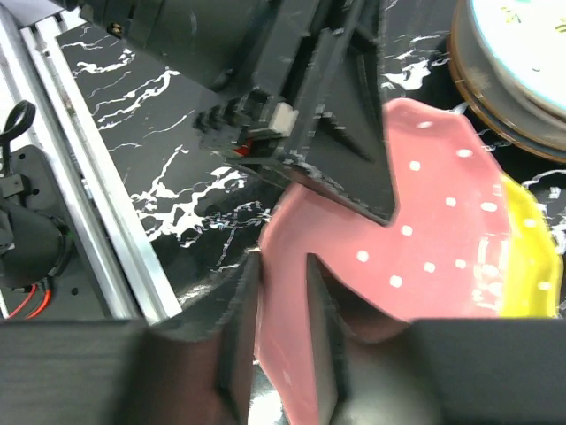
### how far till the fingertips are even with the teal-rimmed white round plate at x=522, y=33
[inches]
7.5

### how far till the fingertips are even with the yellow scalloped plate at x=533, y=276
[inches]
2.1

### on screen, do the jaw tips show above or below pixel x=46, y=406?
above

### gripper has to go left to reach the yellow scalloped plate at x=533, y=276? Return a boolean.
false

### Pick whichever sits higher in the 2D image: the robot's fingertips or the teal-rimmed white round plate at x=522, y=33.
the teal-rimmed white round plate at x=522, y=33

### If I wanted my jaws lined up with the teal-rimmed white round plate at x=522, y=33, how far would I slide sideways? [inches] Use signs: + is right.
7.1

